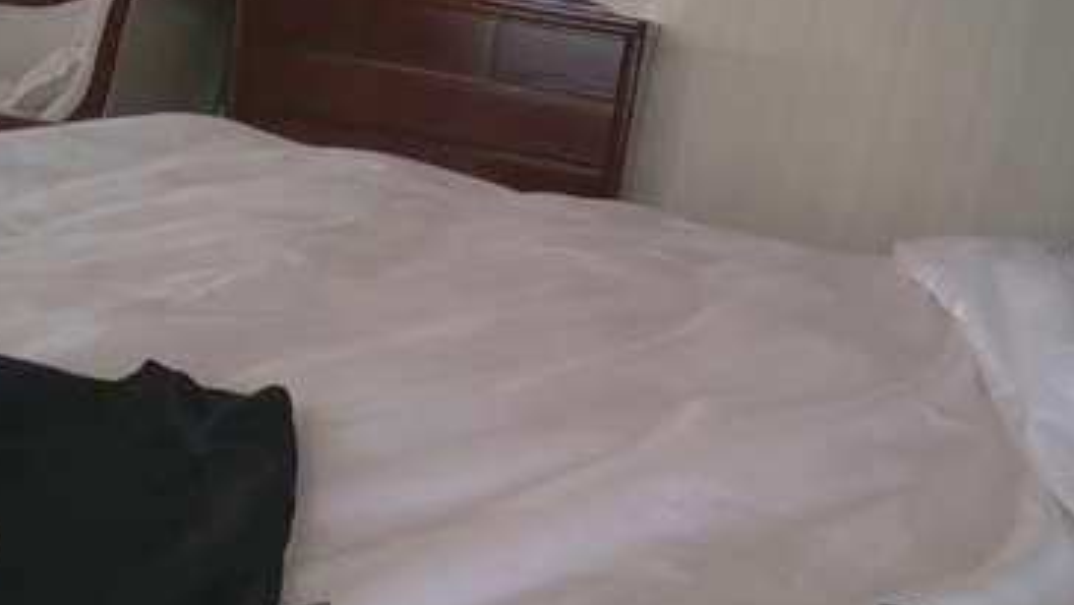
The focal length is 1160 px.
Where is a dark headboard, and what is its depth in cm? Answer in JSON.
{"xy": [485, 81], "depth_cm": 315.0}
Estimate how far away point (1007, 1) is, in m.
3.343
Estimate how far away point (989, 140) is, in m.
3.450
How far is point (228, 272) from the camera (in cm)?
94.5
